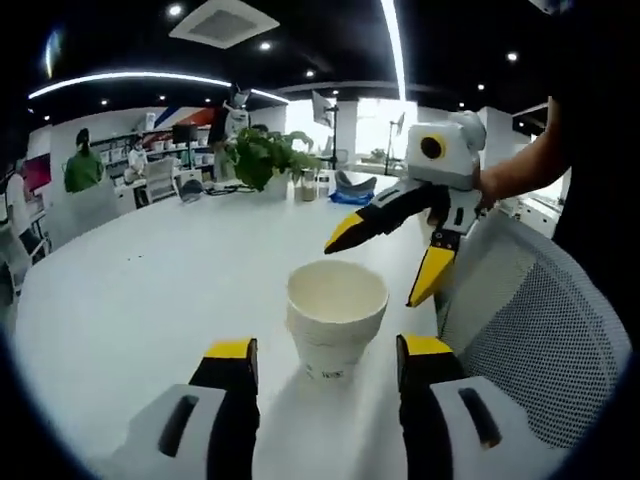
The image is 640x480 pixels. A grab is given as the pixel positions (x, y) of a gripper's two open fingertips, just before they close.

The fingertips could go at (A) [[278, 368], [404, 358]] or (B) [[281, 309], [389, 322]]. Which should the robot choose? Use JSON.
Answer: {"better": "B", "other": "slips"}

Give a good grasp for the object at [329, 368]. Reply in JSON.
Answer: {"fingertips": [[279, 310], [390, 320]]}

